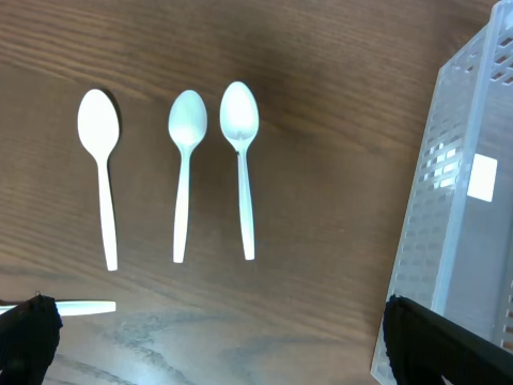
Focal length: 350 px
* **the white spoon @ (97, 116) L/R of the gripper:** Left
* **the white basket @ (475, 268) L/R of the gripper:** Right
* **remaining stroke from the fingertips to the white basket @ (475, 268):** 19.2 cm
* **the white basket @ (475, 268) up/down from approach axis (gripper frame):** 13.7 cm down
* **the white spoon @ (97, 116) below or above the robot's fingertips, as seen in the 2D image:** Above
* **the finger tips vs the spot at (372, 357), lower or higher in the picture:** Higher
